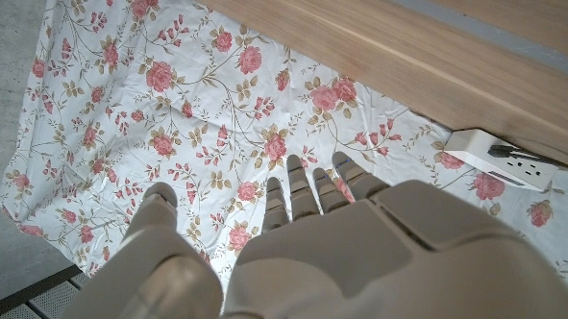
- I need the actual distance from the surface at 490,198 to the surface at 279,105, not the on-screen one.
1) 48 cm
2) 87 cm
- 1)
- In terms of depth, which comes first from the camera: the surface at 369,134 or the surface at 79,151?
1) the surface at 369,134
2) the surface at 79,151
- 1)
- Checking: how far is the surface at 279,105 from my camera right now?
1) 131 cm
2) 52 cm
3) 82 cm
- 2)
